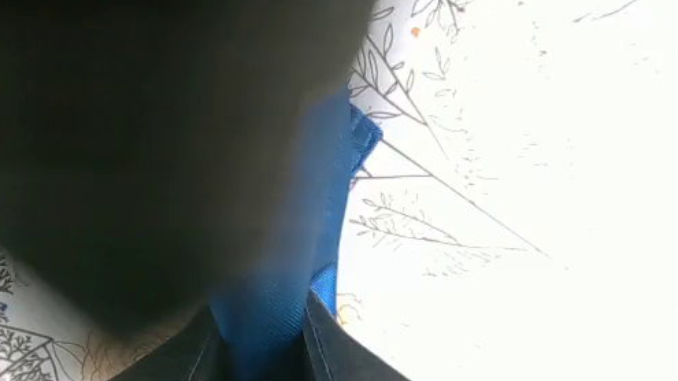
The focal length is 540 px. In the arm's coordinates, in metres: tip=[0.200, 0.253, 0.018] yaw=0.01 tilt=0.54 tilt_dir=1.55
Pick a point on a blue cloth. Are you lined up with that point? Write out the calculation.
Blue cloth: pixel (260, 314)
Spot straight below the gripper: (263, 301)
Gap right in the picture ≈ -0.001 m
Gap up in the picture ≈ 0.010 m, ignoring height (the point only appears below the landing spot because of the viewpoint)
Picture right, in the arm's axes = (cos(yaw), sin(yaw)) = (cos(0.01), sin(0.01)) = (1.000, 0.010)
Picture up, in the arm's axes = (-sin(yaw), cos(yaw)) = (-0.010, 1.000)
Move = gap right × picture right + gap up × picture up = -0.001 × (1.000, 0.010) + 0.010 × (-0.010, 1.000) = (-0.001, 0.010) m
New position = tip + move = (0.200, 0.253) + (-0.001, 0.010) = (0.199, 0.263) m
Distance to move = √((-0.001)² + 0.010²) = 0.010 m
Lined up (within 0.02 m)? 0.010 < 0.02, so yes
